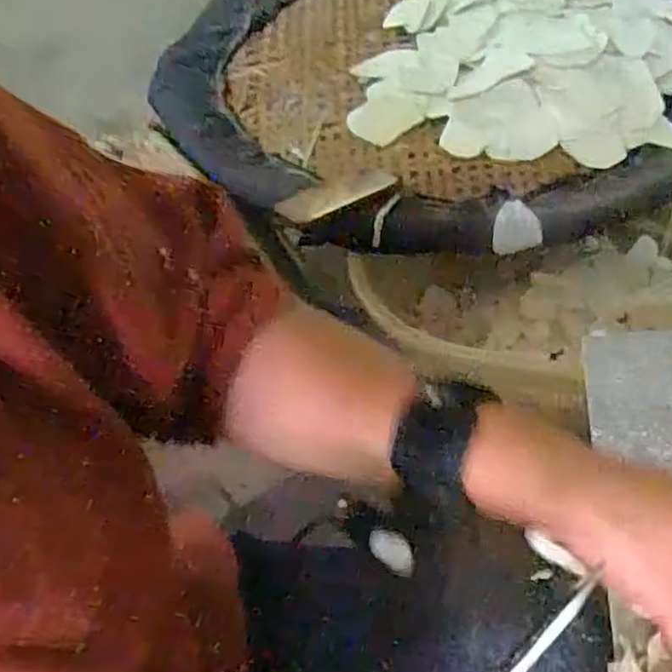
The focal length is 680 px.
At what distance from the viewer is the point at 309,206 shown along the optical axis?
0.928 m

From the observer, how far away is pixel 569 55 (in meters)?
0.960

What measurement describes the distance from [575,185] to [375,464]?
28.12 inches

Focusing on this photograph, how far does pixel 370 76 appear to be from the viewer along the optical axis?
113.5 centimetres

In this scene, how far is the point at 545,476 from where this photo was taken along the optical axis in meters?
0.270

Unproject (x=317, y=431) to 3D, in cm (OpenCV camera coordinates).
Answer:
(-0.4, 4.3, 31.6)

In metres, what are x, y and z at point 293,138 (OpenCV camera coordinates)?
(-0.049, -0.301, 1.087)

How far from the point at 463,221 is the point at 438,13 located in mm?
460

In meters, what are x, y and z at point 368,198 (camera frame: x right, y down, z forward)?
(0.056, -0.193, 0.966)

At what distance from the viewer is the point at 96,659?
233 millimetres

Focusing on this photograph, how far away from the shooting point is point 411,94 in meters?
1.081

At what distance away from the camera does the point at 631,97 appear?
3.098ft

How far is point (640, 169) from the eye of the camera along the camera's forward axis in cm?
92.7

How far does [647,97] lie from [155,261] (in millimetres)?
898

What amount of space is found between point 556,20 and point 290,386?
3.203 feet

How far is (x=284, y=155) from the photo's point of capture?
1082mm

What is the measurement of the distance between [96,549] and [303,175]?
2.817 ft
